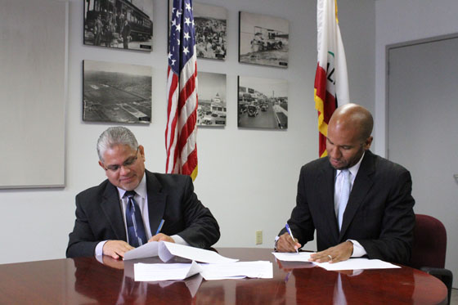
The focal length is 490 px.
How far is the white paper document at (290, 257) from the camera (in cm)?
207.0
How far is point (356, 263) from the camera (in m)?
1.904
